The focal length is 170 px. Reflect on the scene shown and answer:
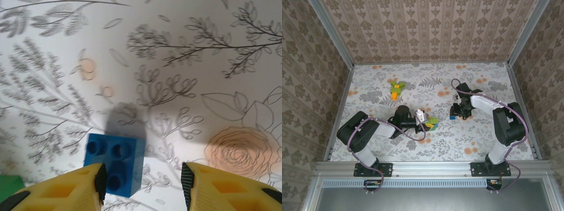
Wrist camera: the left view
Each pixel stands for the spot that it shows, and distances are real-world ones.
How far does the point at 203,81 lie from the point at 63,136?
109mm

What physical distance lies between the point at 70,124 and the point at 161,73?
77 millimetres

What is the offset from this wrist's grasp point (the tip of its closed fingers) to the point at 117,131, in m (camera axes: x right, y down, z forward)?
(-0.018, -0.017, 0.025)

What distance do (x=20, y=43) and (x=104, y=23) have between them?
6.2 cm

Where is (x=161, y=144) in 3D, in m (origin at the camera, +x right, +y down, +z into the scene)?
(0.013, 0.026, 0.114)

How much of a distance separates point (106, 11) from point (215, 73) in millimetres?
68

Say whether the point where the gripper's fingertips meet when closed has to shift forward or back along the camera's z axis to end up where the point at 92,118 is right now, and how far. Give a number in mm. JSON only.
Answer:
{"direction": "forward", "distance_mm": 27}

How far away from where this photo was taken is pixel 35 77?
0.119 m

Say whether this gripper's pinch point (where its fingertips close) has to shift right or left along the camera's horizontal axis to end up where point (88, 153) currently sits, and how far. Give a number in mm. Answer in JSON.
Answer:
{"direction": "left", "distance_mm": 34}

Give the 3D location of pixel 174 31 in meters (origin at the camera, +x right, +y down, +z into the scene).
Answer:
(0.017, -0.038, 0.089)

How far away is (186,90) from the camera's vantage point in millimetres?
98

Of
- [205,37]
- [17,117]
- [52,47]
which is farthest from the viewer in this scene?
[17,117]

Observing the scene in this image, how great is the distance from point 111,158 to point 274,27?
0.108 metres

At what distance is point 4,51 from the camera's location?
0.118m

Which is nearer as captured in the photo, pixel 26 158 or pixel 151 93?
pixel 151 93

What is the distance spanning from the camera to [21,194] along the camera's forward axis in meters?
0.061

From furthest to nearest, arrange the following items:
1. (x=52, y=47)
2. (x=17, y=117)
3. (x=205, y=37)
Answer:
(x=17, y=117) > (x=52, y=47) > (x=205, y=37)

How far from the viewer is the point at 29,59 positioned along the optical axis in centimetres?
11.5

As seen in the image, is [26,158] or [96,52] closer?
[96,52]

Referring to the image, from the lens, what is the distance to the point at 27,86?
4.87 inches

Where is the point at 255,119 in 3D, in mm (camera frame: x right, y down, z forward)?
(63, 8, 94)

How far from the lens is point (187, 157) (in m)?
0.113

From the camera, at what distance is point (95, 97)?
0.113 m

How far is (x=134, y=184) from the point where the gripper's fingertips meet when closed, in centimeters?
1.9

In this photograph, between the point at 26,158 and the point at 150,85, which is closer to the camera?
the point at 150,85

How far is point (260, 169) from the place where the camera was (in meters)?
0.103

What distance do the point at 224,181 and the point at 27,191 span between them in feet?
0.253
